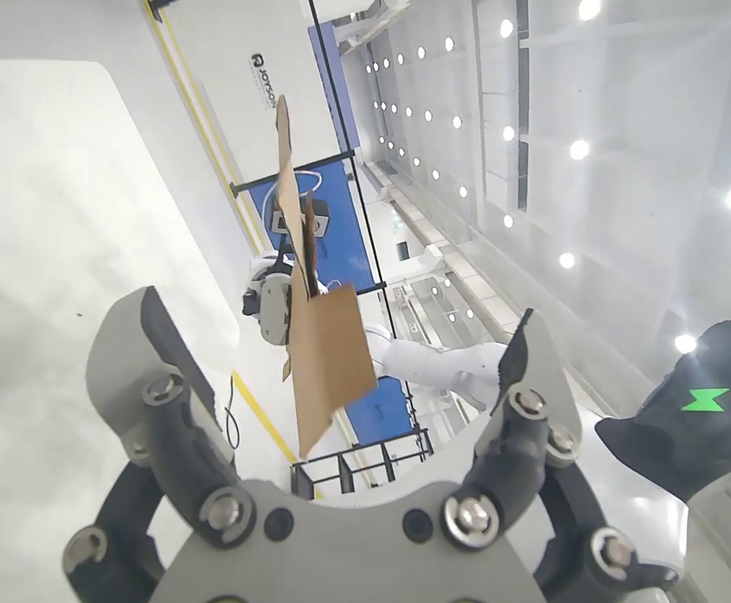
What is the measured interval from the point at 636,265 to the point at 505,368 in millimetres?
4531

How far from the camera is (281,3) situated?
7.343 ft

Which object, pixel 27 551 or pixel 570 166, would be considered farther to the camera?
pixel 570 166

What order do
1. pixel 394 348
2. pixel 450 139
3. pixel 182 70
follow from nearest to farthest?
pixel 394 348 → pixel 182 70 → pixel 450 139

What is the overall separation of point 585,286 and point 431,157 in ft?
13.06

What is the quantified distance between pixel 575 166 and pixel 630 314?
185.6 centimetres

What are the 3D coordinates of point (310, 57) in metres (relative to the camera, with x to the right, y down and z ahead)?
(-0.432, -1.921, 2.448)

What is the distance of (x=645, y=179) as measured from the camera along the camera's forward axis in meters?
3.19

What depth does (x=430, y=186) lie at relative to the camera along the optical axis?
7.06 m

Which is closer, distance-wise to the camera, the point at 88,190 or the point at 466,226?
the point at 88,190

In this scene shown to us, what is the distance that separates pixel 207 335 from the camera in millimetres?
632

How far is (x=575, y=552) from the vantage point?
0.217ft

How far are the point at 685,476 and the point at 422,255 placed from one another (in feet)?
21.21

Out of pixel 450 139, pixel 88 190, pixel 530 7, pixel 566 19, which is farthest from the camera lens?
pixel 450 139

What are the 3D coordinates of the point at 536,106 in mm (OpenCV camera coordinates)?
(2166, -2461, 4039)

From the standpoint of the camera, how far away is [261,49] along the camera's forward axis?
2.37 meters

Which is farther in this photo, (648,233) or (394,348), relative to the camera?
(648,233)

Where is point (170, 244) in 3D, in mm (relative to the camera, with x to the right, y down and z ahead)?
(-357, -105, 571)

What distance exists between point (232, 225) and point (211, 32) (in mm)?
1458

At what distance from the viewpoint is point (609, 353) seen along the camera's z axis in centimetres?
424.9

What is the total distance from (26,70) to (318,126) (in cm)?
268.5

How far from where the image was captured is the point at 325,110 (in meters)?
2.65

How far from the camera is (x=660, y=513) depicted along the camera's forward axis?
0.40 meters
